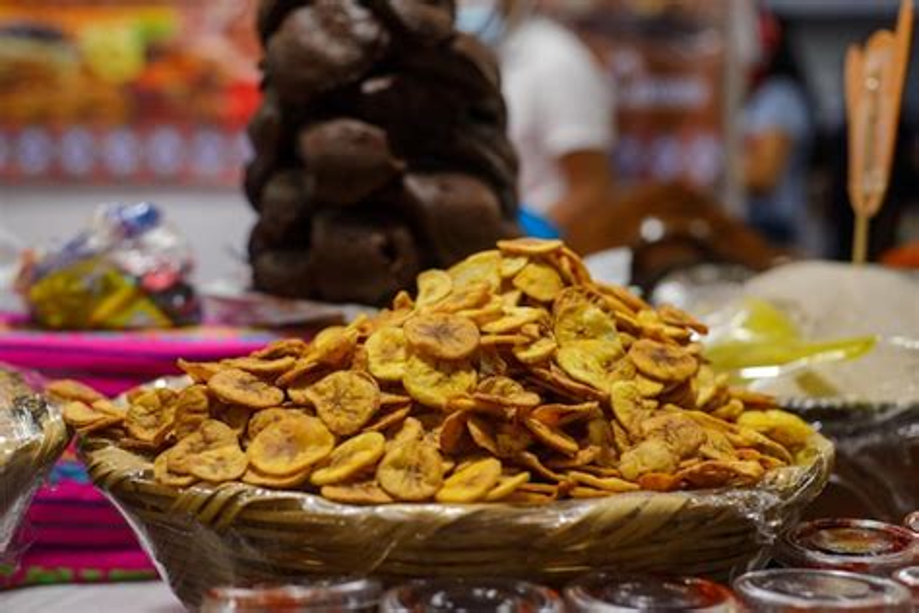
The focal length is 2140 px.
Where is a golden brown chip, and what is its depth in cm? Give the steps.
Pixel: (291, 447)
Endpoints: (249, 458), (330, 433)
Size in pixels = √((330 − 249)² + (458 − 433)²) = 85 px
True size ≈ 4.1 cm
Depth = focal length × true size / size in pixels = 2140 × 4.1 / 85 = 103.2 cm
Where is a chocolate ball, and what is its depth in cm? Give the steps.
Pixel: (361, 257)
Endpoints: (311, 253), (419, 262)
Size in pixels = √((419 − 311)² + (262 − 253)²) = 108 px
True size ≈ 6.8 cm
Depth = focal length × true size / size in pixels = 2140 × 6.8 / 108 = 134.7 cm
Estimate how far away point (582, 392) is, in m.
1.052
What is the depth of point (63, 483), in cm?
126.2
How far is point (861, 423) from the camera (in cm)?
124.3
